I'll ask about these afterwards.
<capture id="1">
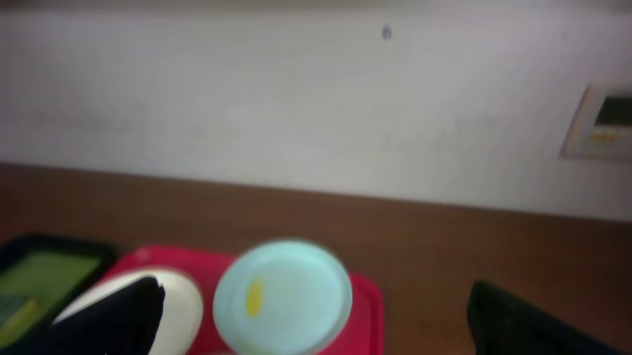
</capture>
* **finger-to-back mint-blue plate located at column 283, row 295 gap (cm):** 38.9
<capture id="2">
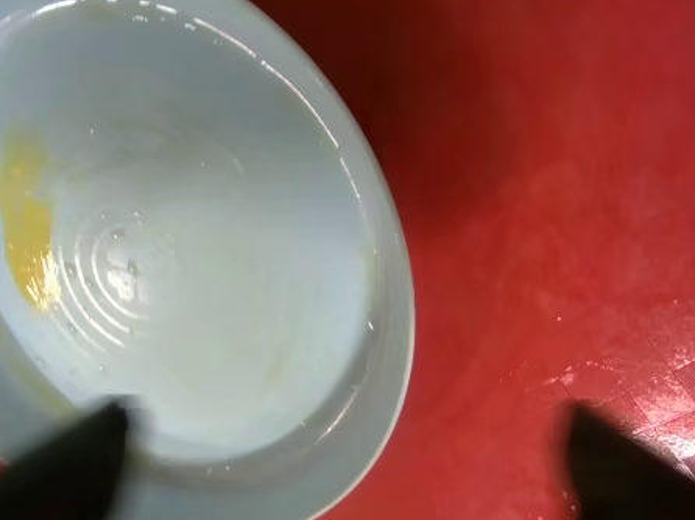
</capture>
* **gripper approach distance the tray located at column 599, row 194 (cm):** 4.5
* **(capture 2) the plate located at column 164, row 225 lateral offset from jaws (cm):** left: 5.5
